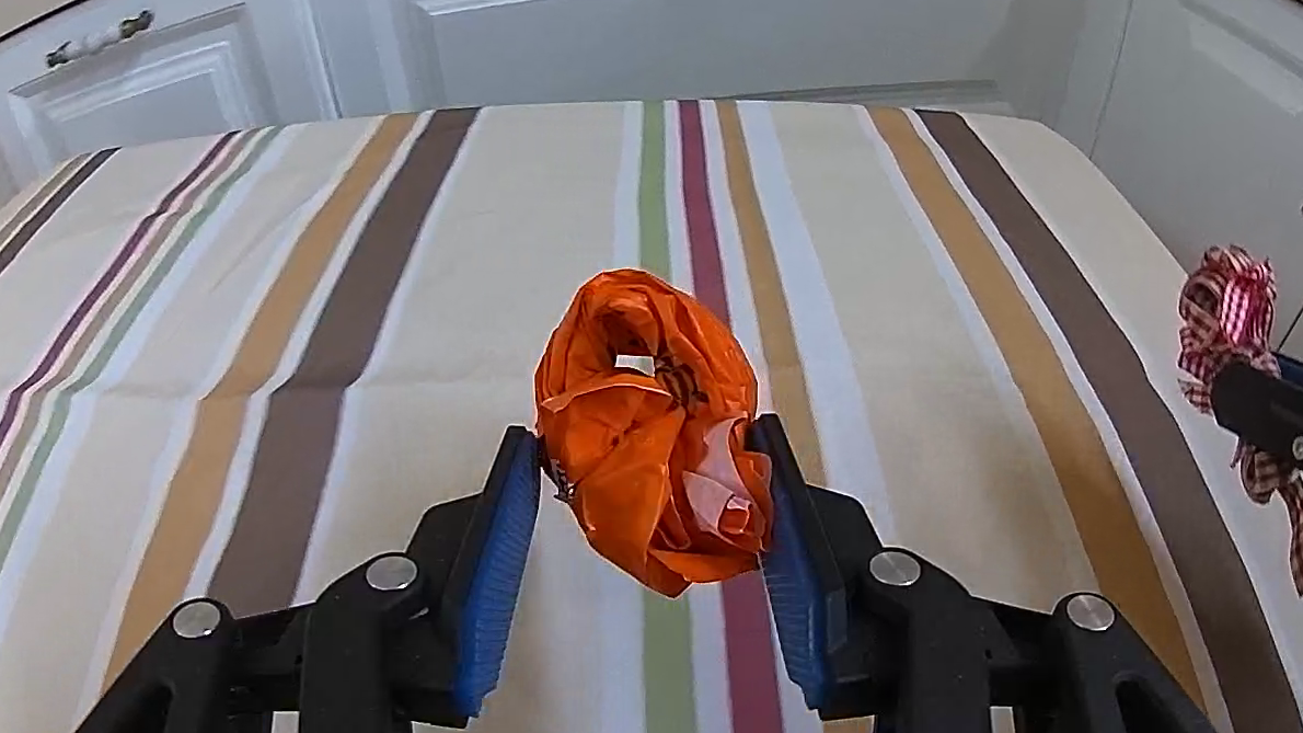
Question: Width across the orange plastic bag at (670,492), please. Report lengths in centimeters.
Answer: 3.6 cm

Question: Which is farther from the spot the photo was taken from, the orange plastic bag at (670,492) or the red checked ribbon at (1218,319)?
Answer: the red checked ribbon

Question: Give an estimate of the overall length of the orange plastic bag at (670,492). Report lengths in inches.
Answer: 2.2 in

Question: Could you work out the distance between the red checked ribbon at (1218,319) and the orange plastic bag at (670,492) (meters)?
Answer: 0.156 m

